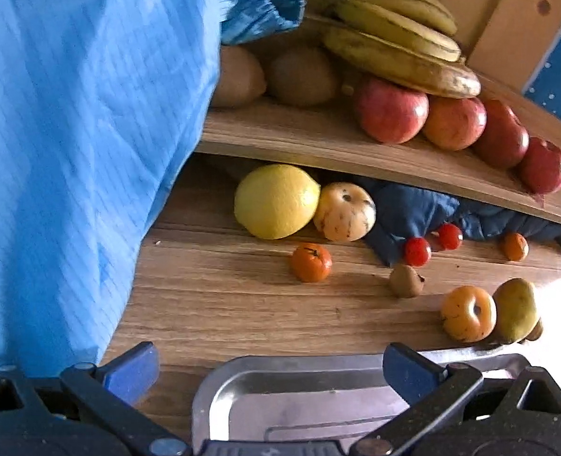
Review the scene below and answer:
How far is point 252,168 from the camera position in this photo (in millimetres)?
273

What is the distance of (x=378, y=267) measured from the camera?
28.7 cm

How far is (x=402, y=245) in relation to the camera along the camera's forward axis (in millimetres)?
293

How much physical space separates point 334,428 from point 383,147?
21.7 cm

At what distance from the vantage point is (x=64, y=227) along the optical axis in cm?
11.4

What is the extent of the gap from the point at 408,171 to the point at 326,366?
0.543 feet

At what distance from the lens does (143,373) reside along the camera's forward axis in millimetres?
112

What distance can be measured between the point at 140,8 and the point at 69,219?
120mm

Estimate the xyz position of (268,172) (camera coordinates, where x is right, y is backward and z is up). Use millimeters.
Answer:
(-9, -249, 40)

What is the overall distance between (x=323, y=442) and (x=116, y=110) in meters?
0.180

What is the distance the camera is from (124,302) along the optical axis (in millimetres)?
200

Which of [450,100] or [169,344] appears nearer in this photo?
[169,344]

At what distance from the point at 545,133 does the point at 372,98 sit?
0.965 ft

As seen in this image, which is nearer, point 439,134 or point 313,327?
point 313,327

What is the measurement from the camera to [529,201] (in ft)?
1.011

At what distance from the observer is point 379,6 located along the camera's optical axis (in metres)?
0.236

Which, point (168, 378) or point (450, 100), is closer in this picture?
point (168, 378)

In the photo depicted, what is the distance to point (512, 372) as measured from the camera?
0.248m

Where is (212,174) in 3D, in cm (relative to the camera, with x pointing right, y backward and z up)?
(-5.9, -30.2, 4.7)

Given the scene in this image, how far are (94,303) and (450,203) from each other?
0.293m

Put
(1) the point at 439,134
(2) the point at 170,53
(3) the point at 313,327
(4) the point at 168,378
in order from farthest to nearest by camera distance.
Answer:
(1) the point at 439,134, (3) the point at 313,327, (4) the point at 168,378, (2) the point at 170,53

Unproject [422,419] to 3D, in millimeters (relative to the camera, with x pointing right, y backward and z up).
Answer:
(32, -65, -42)

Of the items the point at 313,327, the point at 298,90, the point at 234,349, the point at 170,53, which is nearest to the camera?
the point at 170,53
